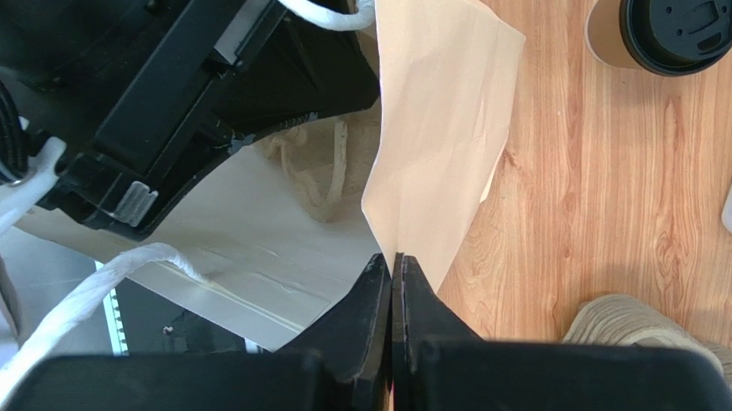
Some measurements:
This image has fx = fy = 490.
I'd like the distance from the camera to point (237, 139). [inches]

The camera is 6.0 inches from point (237, 139).

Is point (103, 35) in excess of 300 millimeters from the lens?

nope

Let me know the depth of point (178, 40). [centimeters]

It's roughly 11.4 centimeters from the lens.

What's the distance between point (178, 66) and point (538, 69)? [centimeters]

About 37.2 centimeters.

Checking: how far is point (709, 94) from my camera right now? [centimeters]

Depth: 43.1 centimeters.

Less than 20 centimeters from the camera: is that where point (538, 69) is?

nope

